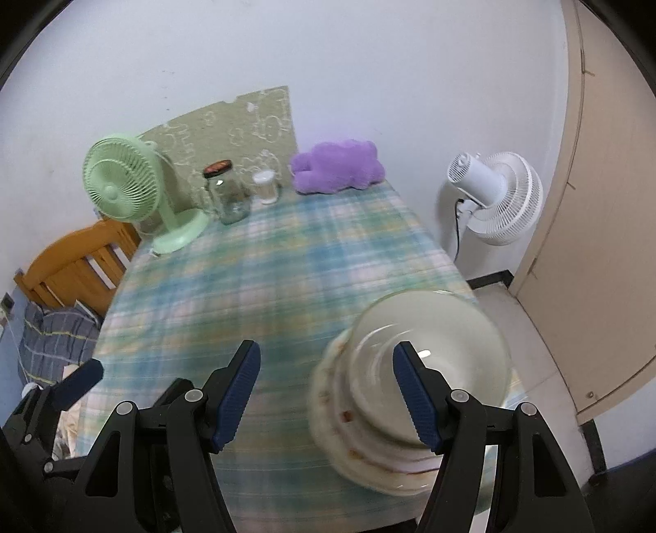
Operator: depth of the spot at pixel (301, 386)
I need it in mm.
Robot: 290 mm
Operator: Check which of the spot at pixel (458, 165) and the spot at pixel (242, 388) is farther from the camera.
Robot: the spot at pixel (458, 165)
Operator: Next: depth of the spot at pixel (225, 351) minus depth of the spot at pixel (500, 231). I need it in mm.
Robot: -209 mm
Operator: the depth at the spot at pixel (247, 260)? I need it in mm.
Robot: 464 mm
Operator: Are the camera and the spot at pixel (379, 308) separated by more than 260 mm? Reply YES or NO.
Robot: NO
